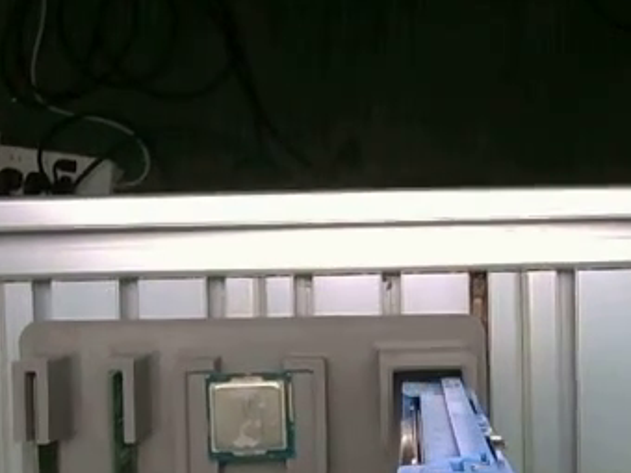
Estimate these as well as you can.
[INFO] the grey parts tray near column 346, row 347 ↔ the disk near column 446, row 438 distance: 14.5cm
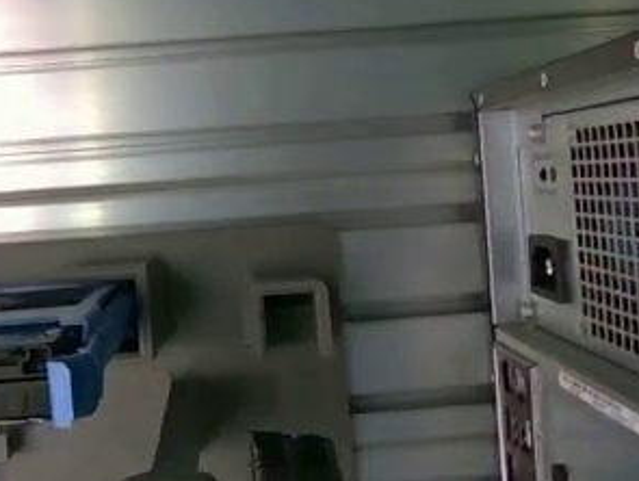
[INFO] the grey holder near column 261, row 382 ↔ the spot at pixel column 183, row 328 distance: 4.1cm
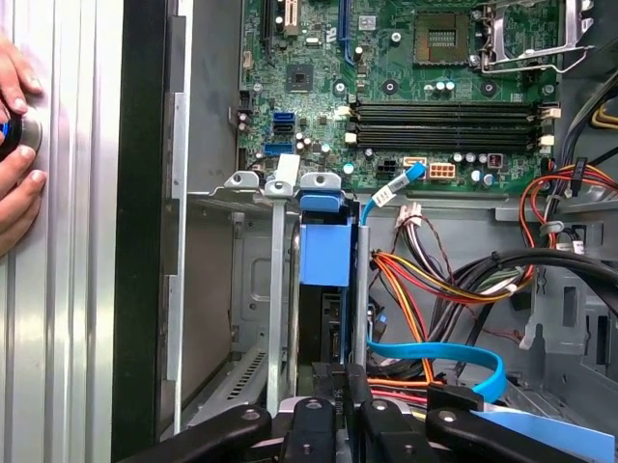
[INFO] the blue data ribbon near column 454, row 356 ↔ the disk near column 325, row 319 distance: 7.2cm
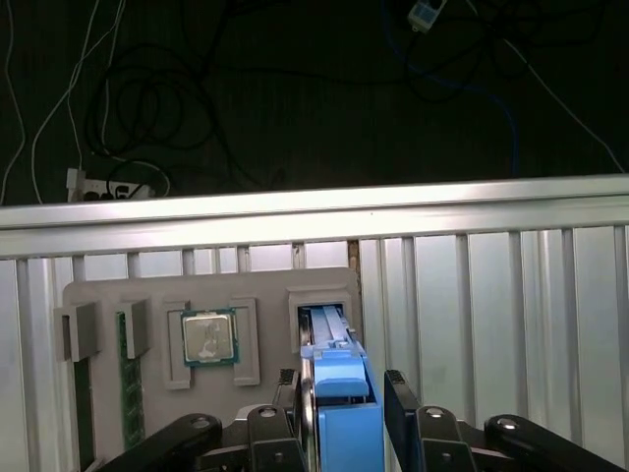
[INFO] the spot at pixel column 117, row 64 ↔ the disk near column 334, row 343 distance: 122.7cm
